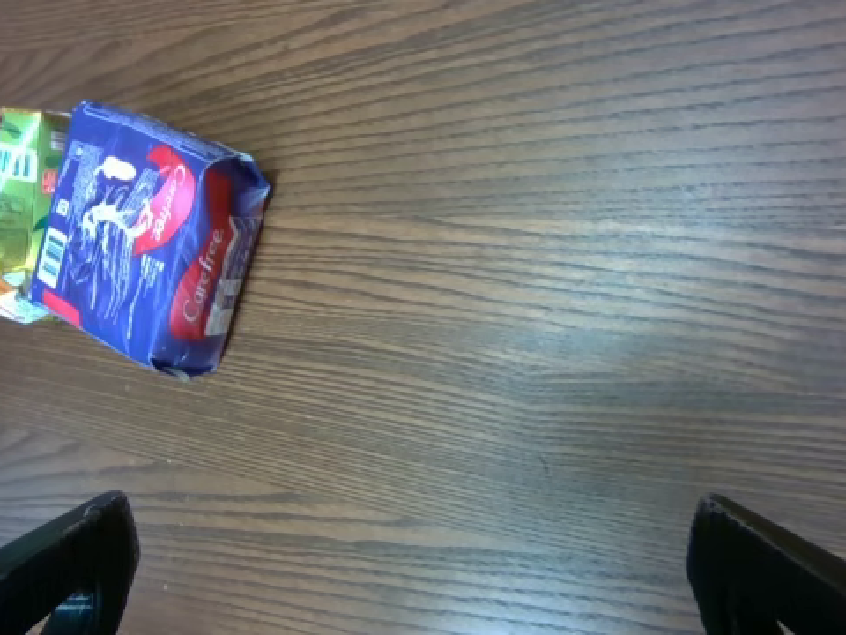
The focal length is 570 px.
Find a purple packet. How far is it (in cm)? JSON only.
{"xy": [157, 205], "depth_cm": 30.1}
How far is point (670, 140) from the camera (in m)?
0.265
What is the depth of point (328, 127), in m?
0.332
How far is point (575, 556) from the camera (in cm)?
27.9
